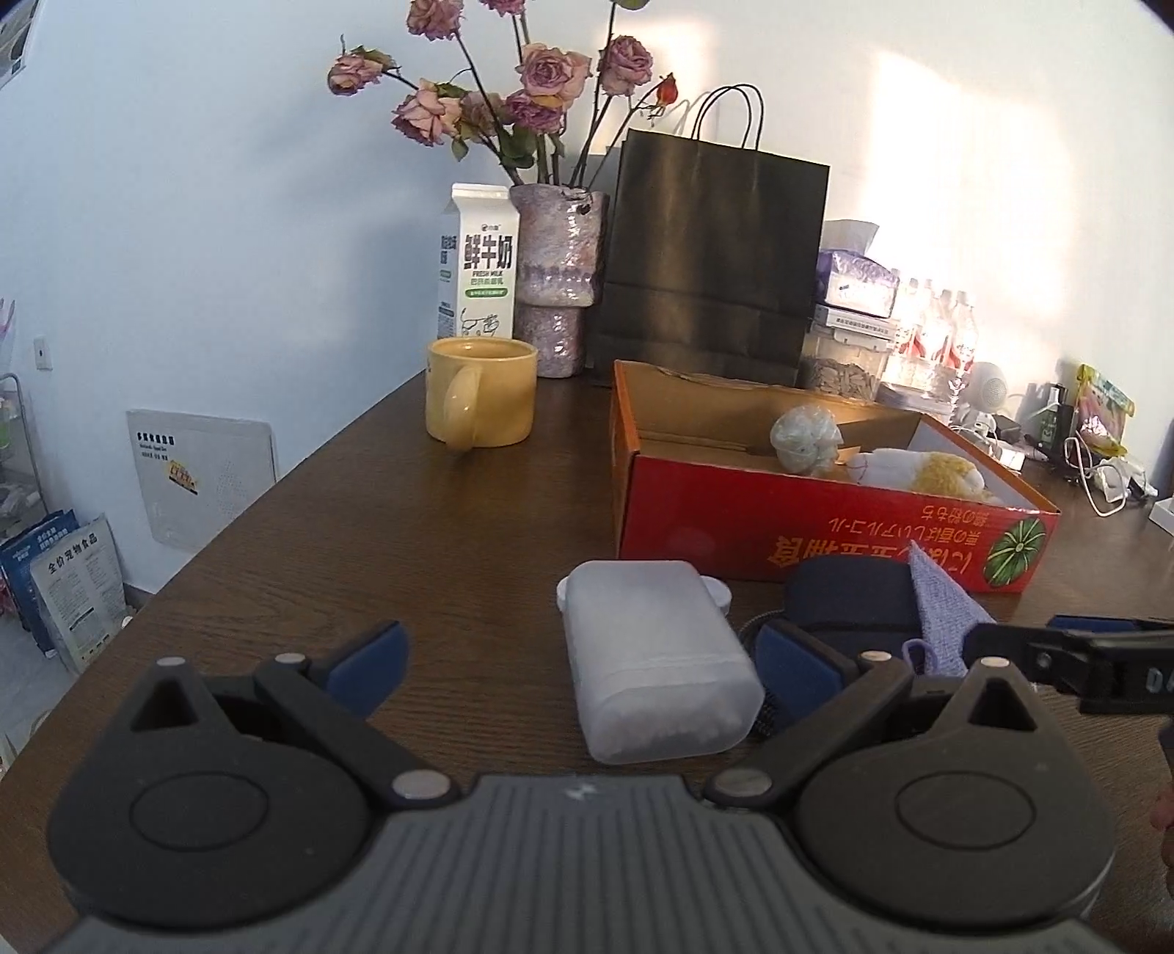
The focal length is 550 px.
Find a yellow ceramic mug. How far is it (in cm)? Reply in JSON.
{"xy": [483, 382], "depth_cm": 42.1}
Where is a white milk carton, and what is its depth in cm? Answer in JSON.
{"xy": [478, 223], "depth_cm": 54.4}
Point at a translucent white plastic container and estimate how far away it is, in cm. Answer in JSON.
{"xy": [666, 684], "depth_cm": 17.9}
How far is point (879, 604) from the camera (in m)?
0.219
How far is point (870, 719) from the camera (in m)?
0.072
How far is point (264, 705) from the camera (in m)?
0.077
